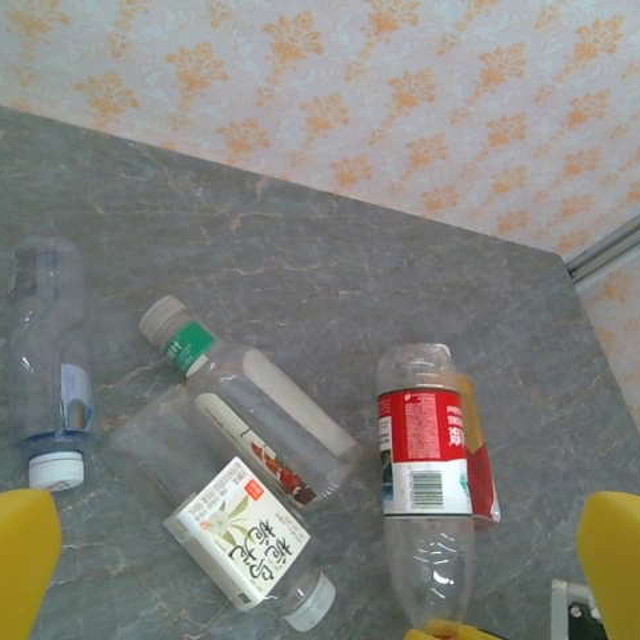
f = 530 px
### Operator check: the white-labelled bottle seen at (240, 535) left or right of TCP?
Hmm, left.

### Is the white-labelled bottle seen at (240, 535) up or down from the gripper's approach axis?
It's down.

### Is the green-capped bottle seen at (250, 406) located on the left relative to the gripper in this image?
Yes.

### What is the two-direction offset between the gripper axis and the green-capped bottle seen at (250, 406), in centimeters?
The gripper should go 5.1cm left and 15.9cm down.

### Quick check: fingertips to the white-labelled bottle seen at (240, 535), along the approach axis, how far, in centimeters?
18.6cm.

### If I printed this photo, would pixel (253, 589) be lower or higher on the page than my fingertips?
Pixel (253, 589) is lower in the photo.

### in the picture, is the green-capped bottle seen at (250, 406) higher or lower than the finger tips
The green-capped bottle seen at (250, 406) is higher in the picture.

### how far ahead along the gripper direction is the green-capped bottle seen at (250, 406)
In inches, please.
Around 10.3in forward.

